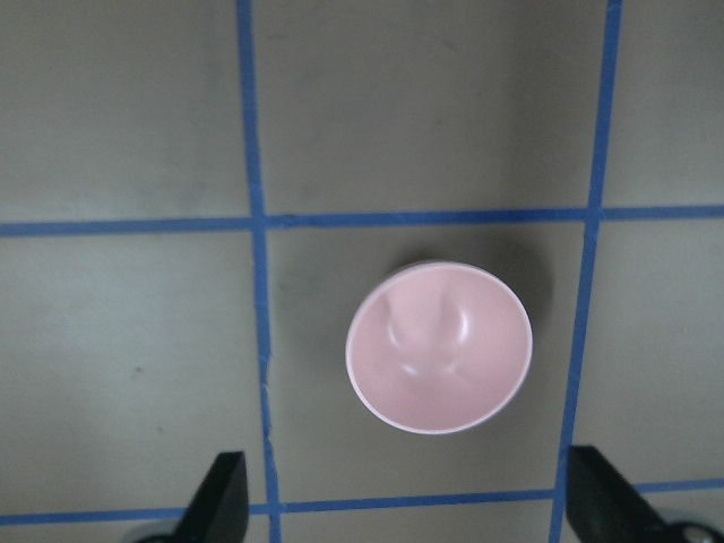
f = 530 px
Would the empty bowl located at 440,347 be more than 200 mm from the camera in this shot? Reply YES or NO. YES
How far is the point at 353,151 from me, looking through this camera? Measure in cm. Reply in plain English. The z-distance from the camera to the point at 353,151 is 35.0 cm.
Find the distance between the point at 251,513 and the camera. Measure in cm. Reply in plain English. In this image, the depth of the point at 251,513 is roughly 42.7 cm.
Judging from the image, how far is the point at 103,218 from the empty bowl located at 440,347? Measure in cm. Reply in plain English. The vector from the point at 103,218 to the empty bowl located at 440,347 has a length of 25.1 cm.
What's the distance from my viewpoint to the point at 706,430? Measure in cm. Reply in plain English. Measured from the camera, the point at 706,430 is 42.8 cm away.
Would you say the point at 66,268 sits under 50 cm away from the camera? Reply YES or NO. YES
